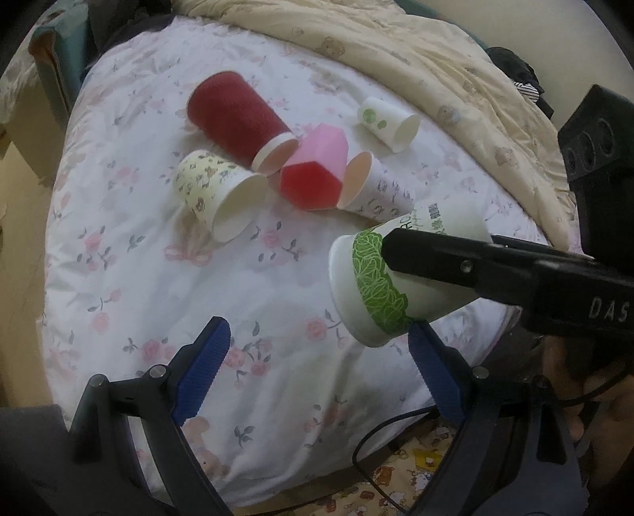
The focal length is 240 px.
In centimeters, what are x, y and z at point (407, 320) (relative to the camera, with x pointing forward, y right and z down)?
(11.0, 4.3, 3.2)

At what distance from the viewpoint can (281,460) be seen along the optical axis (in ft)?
0.481

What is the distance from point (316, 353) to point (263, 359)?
47 mm

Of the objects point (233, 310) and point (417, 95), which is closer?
point (233, 310)

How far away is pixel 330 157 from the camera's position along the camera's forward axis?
0.736ft

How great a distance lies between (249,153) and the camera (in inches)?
8.81

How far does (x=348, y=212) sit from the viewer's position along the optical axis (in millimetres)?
272

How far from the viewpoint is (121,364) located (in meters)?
0.136

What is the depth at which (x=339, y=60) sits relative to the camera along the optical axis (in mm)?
405

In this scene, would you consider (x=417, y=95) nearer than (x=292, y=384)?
No

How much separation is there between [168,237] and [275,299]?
12.0cm

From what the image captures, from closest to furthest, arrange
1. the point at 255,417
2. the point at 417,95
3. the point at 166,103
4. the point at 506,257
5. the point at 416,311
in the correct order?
the point at 506,257, the point at 416,311, the point at 255,417, the point at 166,103, the point at 417,95

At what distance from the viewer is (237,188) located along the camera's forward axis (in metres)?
0.181

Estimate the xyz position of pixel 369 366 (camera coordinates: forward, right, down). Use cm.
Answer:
(20.1, 4.6, 10.0)

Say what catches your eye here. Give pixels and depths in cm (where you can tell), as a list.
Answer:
- green leaf band (376, 286)
- bed (119, 278): 17.1 cm

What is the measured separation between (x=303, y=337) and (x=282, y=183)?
0.150 m

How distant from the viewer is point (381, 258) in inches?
4.36

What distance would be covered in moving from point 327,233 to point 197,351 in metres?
0.194
